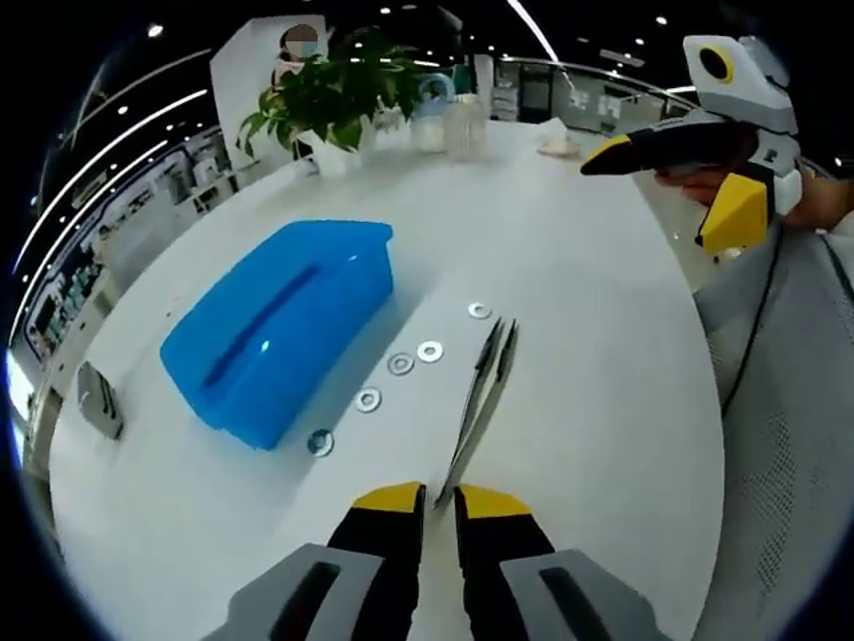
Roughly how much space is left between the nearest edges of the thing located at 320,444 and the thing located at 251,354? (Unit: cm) 1.3
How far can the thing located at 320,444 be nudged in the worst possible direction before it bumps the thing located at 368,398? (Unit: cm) 2.1
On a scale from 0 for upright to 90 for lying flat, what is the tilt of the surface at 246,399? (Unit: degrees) 3
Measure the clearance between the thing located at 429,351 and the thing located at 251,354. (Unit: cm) 4.2
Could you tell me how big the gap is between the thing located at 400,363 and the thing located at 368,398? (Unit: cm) 1.4
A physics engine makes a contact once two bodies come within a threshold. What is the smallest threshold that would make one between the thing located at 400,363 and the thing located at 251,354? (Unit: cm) 2.9
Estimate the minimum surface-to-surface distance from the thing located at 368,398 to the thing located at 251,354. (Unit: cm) 2.4
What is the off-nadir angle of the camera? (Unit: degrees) 45
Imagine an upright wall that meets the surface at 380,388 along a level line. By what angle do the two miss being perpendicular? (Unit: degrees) 0
